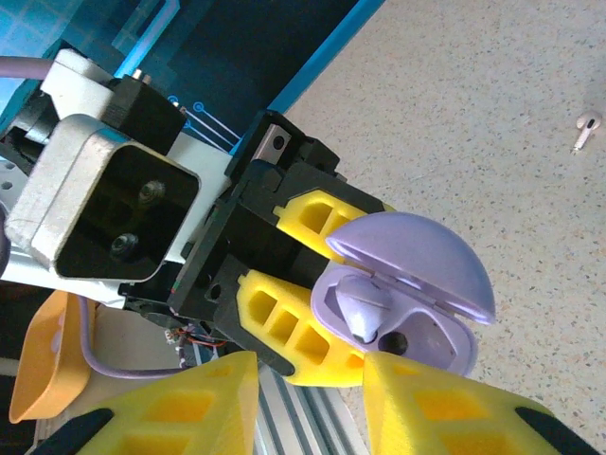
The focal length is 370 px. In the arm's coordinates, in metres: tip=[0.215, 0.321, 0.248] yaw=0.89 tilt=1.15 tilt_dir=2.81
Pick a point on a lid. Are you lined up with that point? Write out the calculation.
Lid: pixel (407, 246)
Spot straight below the gripper: (520, 430)
Error right in the picture ~ 0.030 m, after correcting for the viewing angle (in raw pixels, the point is left of the landing spot)
Error up in the picture ~ 0.025 m
Picture right, in the arm's axes = (cos(yaw), sin(yaw)) = (cos(0.89), sin(0.89)) = (0.629, 0.777)
Picture up, in the arm's axes = (-sin(yaw), cos(yaw)) = (-0.777, 0.629)
Move = error right * picture right + error up * picture up = 0.030 * (0.629, 0.777) + 0.025 * (-0.777, 0.629) = (-0.001, 0.039) m
Target = tip + move = (0.215, 0.321) + (-0.001, 0.039) = (0.214, 0.360) m
Distance to move = sqrt((-0.001)**2 + 0.039**2) = 0.039 m
Lined up (within 0.02 m)? 0.039 >= 0.02, so no
